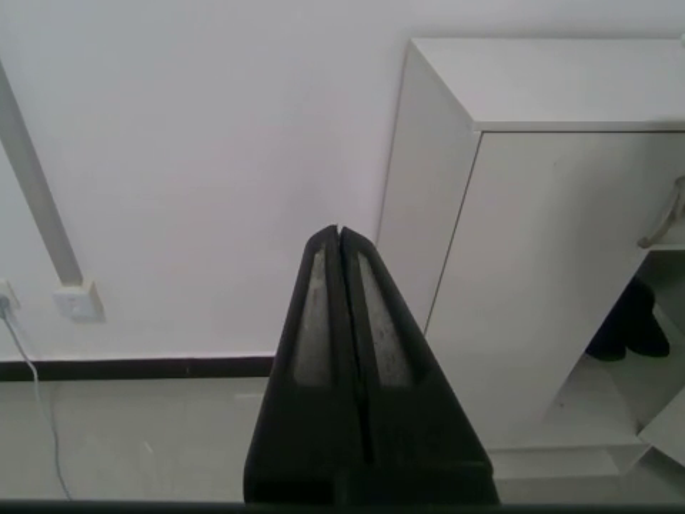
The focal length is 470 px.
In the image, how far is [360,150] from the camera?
27.30 inches

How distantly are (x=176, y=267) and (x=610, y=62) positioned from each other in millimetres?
682

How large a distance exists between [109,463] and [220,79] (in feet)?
2.429

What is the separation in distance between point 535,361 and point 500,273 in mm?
212

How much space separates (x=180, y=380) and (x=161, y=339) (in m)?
0.121

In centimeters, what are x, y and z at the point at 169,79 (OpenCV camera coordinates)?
(-22.7, -23.2, 59.1)

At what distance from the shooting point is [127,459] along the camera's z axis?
0.862 m

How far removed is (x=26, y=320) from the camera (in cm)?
83.4

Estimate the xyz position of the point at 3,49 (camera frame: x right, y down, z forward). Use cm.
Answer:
(-42.1, -25.9, 54.2)

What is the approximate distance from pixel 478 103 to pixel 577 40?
287mm

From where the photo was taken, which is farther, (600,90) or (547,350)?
(547,350)

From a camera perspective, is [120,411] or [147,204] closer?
[147,204]

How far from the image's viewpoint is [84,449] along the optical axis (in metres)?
0.865

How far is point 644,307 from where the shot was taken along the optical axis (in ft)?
2.603

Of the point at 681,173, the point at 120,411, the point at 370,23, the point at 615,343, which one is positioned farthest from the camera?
the point at 120,411

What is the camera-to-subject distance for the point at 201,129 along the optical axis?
0.639 metres

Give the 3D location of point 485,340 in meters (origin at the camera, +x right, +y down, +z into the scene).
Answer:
(0.180, 0.106, 0.606)

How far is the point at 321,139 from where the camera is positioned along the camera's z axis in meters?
0.673

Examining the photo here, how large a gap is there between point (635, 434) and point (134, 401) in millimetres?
960

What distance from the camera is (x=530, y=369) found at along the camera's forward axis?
67.3 centimetres

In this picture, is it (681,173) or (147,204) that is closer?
(681,173)

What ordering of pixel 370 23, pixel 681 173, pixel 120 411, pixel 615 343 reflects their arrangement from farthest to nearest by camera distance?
pixel 120 411
pixel 615 343
pixel 370 23
pixel 681 173

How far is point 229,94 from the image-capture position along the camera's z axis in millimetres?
616
